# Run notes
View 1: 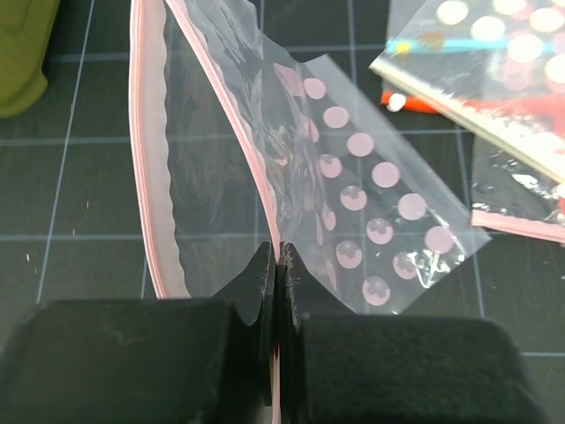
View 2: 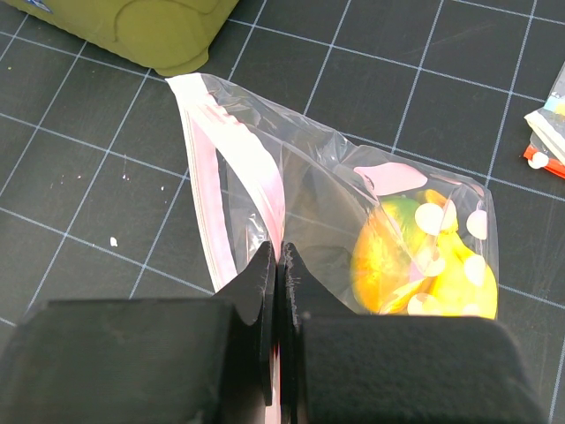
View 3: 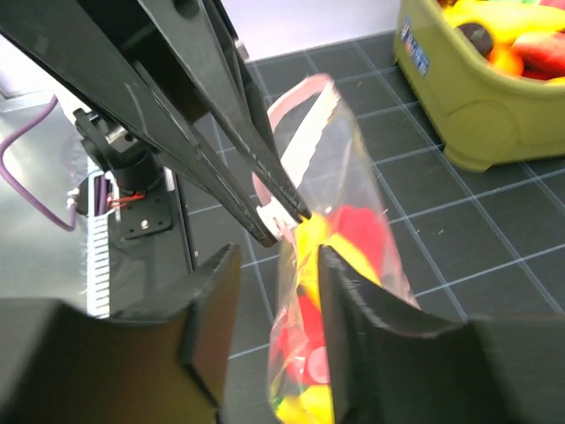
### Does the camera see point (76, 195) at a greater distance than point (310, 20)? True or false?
false

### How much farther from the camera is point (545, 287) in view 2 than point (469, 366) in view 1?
30.5 cm

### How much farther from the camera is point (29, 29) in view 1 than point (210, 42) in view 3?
24.0 cm

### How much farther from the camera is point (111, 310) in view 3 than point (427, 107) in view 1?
6.0 cm

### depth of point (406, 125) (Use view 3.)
57.5 cm

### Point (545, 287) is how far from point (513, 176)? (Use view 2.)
11.6 cm

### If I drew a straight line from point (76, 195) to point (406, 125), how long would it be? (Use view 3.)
53.4 cm

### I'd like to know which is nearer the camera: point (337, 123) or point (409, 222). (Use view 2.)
point (409, 222)

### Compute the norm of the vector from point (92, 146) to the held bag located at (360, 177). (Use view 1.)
28.9 cm

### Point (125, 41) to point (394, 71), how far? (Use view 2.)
30.2 cm

